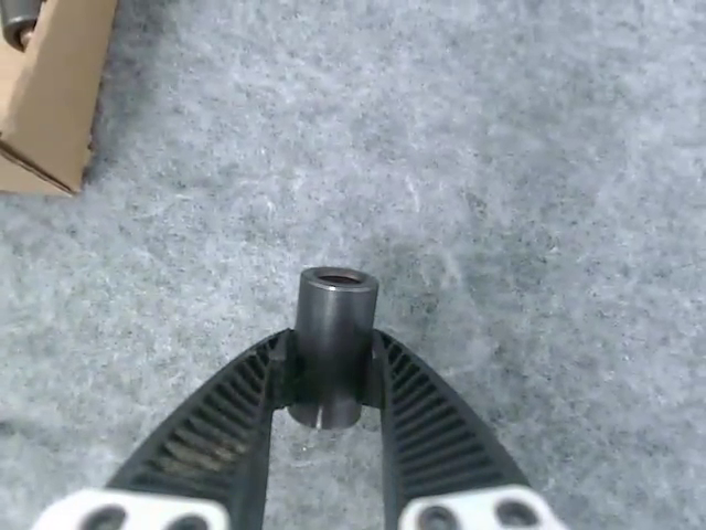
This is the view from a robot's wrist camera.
Distance of the dark sleeve seen at [339, 313] from the lens? In cm, please. Round it. Leave out the unit.
12
Tell me the distance between the camera and the spot at pixel [93, 94]. In cm, please. Round it. Leave out the unit.
17
I want to know how far the spot at pixel [127, 318] is from the camera. In cm, please. Round it. Leave out the unit.
16
Checking: how far is the spot at pixel [303, 292] from my camera right now? In cm, please. Round it. Leave out the unit.
12
Looking at this photo, what's the depth of the spot at pixel [316, 263]? In cm, please. Round it. Leave out the unit.
17
Would you say the spot at pixel [157, 64] or the spot at pixel [306, 504] is farther from the camera?
spot at pixel [157, 64]
need distance the spot at pixel [157, 64] to the spot at pixel [316, 263]
In cm, please. Round it. Leave out the unit.
9
How far into the scene is the spot at pixel [666, 364], counting from the camera? In cm, please. Round it. Leave out the unit.
16
